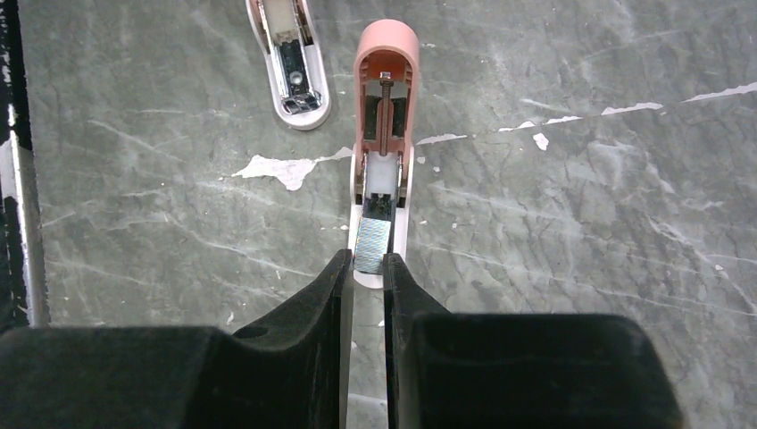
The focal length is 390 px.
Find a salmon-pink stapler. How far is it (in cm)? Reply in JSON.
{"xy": [387, 75], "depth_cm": 13.0}
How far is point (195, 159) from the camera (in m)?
0.19
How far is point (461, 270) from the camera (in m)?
0.19
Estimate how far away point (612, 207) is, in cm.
18.9
